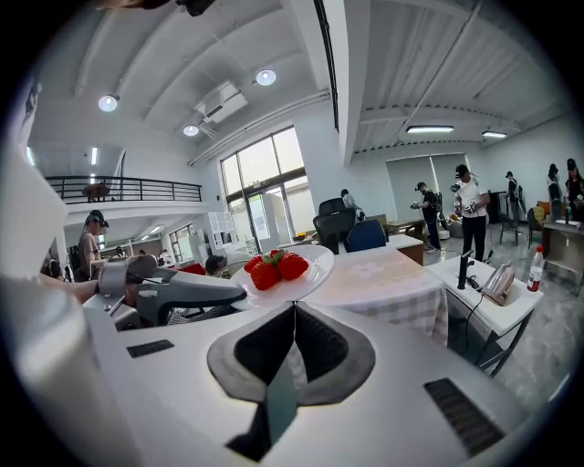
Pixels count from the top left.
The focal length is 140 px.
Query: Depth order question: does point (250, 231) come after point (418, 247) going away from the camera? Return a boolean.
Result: true
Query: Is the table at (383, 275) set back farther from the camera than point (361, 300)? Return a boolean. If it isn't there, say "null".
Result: true
